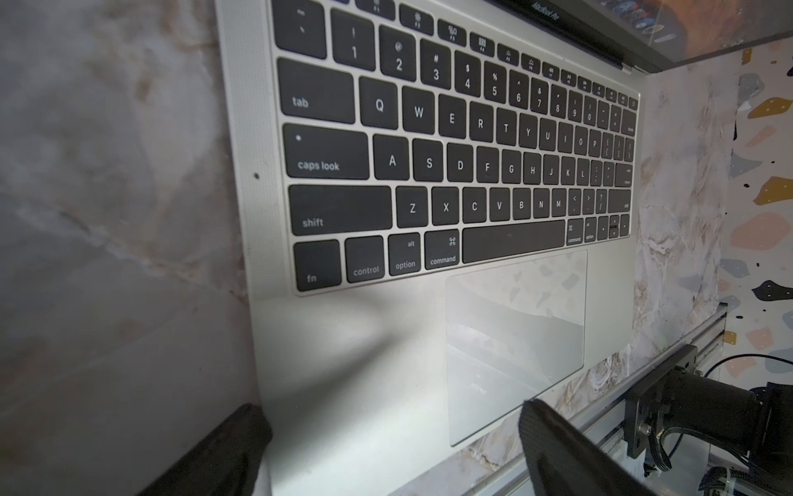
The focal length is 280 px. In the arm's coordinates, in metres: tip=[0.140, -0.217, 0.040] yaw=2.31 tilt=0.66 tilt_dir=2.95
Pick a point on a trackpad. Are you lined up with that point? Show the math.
Trackpad: pixel (513, 307)
Going straight down, the gripper lands at: (360, 383)
Offset right in the image ~ 0.100 m
Offset up in the image ~ 0.017 m
Image right, in the arm's axes = (cos(yaw), sin(yaw)) = (cos(2.31), sin(2.31)) = (-0.674, 0.739)
Image up, in the arm's axes = (-sin(yaw), cos(yaw)) = (-0.739, -0.674)
Move = offset right * image right + offset up * image up = 0.100 * (-0.674, 0.739) + 0.017 * (-0.739, -0.674) = (-0.080, 0.062) m
Target = tip + move = (0.140, -0.217) + (-0.080, 0.062) = (0.060, -0.155) m
Length of the move = sqrt((-0.080)**2 + 0.062**2) = 0.101 m
Lined up (within 0.02 m)? 0.101 >= 0.02, so no
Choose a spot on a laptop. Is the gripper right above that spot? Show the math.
Laptop: pixel (436, 129)
Going straight down, the gripper lands at: (360, 383)
Offset right in the image ~ 0.036 m
Offset up in the image ~ 0.100 m
Image right, in the arm's axes = (cos(yaw), sin(yaw)) = (cos(2.31), sin(2.31)) = (-0.674, 0.739)
Image up, in the arm's axes = (-sin(yaw), cos(yaw)) = (-0.739, -0.674)
Move = offset right * image right + offset up * image up = 0.036 * (-0.674, 0.739) + 0.100 * (-0.739, -0.674) = (-0.098, -0.041) m
Target = tip + move = (0.140, -0.217) + (-0.098, -0.041) = (0.042, -0.258) m
Length of the move = sqrt((-0.098)**2 + (-0.041)**2) = 0.106 m
Lined up (within 0.02 m)? 0.106 >= 0.02, so no
